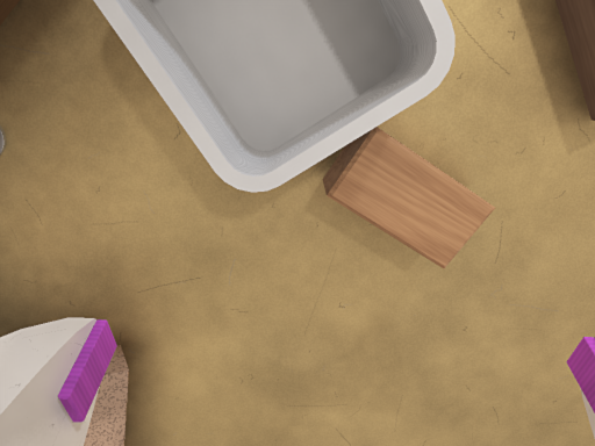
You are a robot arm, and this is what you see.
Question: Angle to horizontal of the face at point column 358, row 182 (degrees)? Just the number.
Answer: 0

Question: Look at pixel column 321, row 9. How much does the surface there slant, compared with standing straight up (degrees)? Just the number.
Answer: 90

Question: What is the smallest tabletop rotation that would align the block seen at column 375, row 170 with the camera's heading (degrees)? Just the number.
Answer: 57

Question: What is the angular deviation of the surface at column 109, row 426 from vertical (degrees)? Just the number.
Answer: 58

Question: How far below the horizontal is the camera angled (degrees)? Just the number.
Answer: 70

